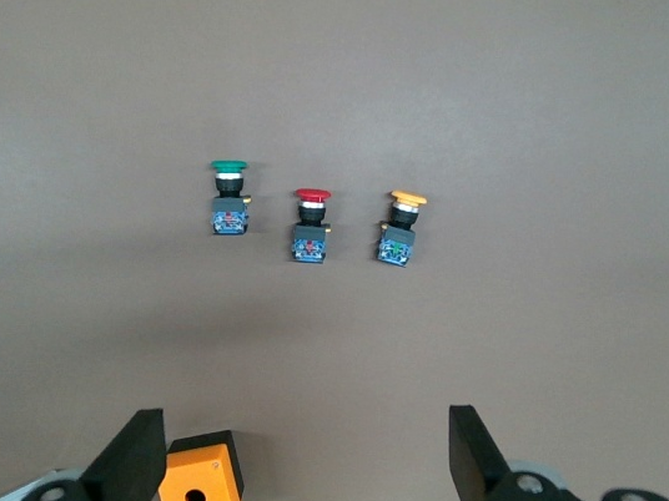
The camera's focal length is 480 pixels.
### Estimate depth: pixel <322, 186>. I need it in m.
About 0.538 metres.

### Can you measure pixel <499, 462> to pixel <322, 186>, in m?
Around 0.443 metres, point to point.

### need distance pixel <301, 147> to pixel <521, 421>
I need it in m.
Somewhere around 0.418 metres.

### Say which is more distant from the camera: pixel <521, 421> or pixel <499, 462>.
Pixel <521, 421>, it's more distant.

